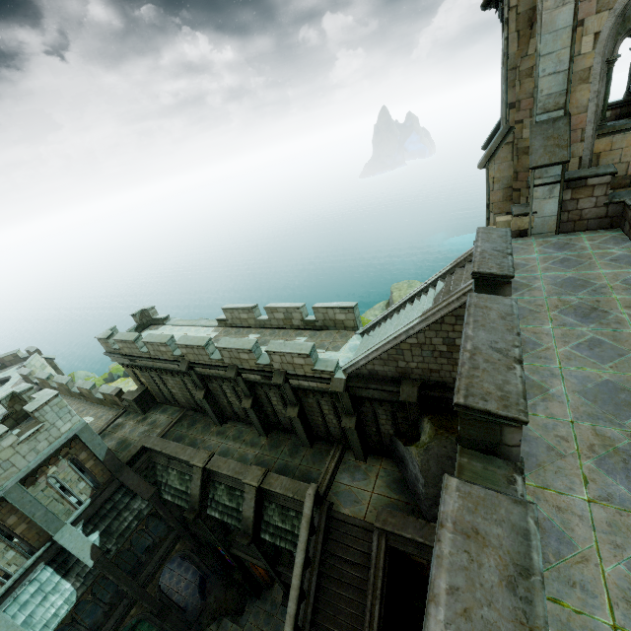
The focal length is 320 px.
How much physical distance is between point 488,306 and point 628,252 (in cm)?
636

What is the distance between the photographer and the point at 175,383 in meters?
19.8

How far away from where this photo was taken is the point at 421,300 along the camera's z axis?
39.3 ft

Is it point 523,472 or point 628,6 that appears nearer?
point 523,472

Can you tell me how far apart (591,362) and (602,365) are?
6.1 inches

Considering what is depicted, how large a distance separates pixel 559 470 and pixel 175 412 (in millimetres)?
21821

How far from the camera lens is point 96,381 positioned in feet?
157

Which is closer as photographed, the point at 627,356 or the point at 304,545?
the point at 627,356

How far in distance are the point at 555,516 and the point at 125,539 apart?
20.0 meters

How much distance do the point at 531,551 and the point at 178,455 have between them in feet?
59.9

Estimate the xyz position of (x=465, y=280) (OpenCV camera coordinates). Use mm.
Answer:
(4766, -1109, 10000)

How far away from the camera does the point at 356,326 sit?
50.2ft

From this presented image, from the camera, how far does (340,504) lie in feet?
44.0

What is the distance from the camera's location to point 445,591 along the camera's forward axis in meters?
2.09

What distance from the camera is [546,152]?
8.80 metres

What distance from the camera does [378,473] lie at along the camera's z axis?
14109mm

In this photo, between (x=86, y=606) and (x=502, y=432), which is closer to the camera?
(x=502, y=432)

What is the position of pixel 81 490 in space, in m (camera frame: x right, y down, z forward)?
(-11.76, 8.79, 15.84)

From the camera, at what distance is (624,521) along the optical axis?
351cm

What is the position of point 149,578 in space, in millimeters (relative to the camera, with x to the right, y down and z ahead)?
(-9174, 14509, 17422)

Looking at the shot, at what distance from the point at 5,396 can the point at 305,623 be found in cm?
1730

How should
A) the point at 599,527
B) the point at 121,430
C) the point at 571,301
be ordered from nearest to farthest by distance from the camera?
the point at 599,527, the point at 571,301, the point at 121,430

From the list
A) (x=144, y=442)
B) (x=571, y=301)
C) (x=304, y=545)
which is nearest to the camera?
(x=571, y=301)
